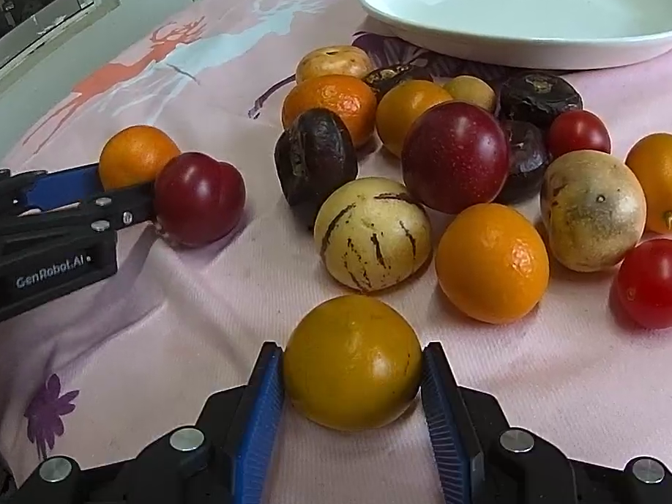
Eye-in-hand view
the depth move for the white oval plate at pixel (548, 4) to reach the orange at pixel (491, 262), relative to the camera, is closer
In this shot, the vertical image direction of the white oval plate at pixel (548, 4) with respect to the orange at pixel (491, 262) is up.
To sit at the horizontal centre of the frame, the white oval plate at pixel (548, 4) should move left.
